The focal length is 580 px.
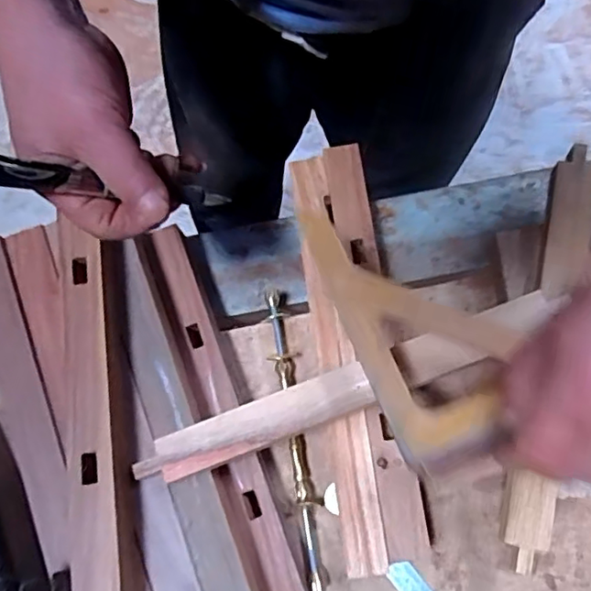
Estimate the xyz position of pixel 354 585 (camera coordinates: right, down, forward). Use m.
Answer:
(0.045, 0.218, 0.415)

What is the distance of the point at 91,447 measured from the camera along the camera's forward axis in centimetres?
38.2

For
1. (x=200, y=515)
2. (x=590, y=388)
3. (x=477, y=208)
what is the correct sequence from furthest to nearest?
(x=477, y=208) > (x=200, y=515) > (x=590, y=388)

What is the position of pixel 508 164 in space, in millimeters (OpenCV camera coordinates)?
(495, -293, 1321)

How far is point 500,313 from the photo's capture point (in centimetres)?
39.3

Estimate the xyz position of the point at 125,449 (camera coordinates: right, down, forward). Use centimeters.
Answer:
(-11.1, 10.5, 38.8)

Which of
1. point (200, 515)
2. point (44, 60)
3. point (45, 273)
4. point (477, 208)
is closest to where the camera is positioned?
point (44, 60)

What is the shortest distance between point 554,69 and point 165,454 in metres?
1.367

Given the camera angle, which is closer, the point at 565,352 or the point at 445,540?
the point at 565,352

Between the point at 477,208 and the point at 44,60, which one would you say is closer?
the point at 44,60

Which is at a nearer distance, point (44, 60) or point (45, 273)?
point (44, 60)

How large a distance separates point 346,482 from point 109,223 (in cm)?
23.9

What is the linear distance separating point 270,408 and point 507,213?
278 mm

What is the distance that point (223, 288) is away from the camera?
505 millimetres

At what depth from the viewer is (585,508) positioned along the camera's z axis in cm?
41.2

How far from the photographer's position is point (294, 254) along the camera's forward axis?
50.7cm

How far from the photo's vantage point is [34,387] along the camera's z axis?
0.429 metres

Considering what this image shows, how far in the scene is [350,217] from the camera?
46.7 cm

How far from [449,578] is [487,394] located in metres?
0.174

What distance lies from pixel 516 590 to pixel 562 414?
0.206 m

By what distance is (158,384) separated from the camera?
0.420 m

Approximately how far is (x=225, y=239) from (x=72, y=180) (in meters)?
0.211

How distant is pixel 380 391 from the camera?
0.338 metres
